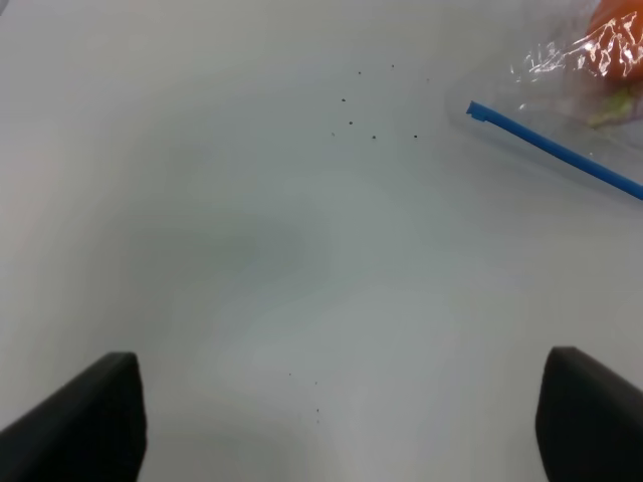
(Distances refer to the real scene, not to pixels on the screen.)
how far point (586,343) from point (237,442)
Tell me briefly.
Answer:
The straight-line distance between point (586,343) and point (237,442) is 23.2 centimeters.
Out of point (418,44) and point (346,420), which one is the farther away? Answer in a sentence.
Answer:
Depth comparison of point (418,44) and point (346,420): the farther is point (418,44).
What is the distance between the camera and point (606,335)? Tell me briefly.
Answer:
The z-distance from the camera to point (606,335) is 40.4 centimeters.
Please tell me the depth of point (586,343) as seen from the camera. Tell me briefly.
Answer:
The camera is separated from point (586,343) by 40.1 centimeters.
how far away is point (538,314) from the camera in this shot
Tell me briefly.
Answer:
Point (538,314) is at a depth of 40.7 centimeters.
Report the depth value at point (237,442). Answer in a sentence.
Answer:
The estimated depth of point (237,442) from the camera is 37.4 centimeters.
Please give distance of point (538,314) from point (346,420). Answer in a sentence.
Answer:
Measured point to point, point (538,314) and point (346,420) are 14.5 centimeters apart.
